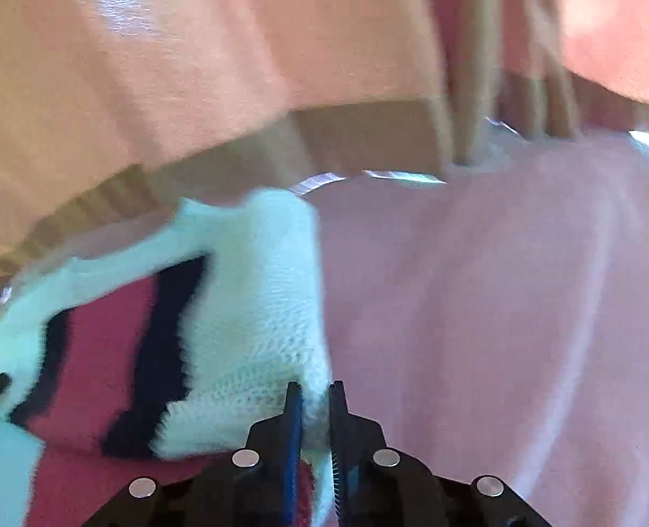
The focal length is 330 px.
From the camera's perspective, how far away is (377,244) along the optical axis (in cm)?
22.9

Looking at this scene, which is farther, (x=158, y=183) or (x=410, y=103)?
(x=158, y=183)

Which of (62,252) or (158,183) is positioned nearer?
(158,183)

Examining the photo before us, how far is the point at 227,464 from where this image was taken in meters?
0.070

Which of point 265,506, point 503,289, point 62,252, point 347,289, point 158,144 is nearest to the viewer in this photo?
point 265,506

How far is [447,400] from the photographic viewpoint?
14.7cm

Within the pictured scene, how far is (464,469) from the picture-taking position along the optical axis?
0.123 metres

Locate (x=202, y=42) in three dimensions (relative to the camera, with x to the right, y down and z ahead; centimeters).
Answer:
(-8.5, -16.5, 19.5)

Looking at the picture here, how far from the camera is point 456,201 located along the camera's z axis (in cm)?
23.9

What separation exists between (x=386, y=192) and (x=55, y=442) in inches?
13.06

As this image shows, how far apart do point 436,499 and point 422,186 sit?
237mm

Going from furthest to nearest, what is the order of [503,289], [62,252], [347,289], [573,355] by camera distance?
[62,252] > [347,289] > [503,289] > [573,355]

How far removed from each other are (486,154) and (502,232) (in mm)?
103

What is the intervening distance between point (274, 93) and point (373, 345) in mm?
199

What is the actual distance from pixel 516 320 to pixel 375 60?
0.624 feet

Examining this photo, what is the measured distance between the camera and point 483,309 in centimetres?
17.4

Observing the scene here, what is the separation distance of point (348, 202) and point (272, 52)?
0.134 meters

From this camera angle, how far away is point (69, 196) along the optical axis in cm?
31.4

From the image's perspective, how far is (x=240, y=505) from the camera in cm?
6.0

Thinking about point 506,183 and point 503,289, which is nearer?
point 503,289

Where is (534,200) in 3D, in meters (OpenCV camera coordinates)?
(0.160, -0.053, 0.220)

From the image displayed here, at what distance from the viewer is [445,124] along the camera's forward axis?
0.241 meters

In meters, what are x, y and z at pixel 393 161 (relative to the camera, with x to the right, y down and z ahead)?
(0.056, -0.084, 0.264)
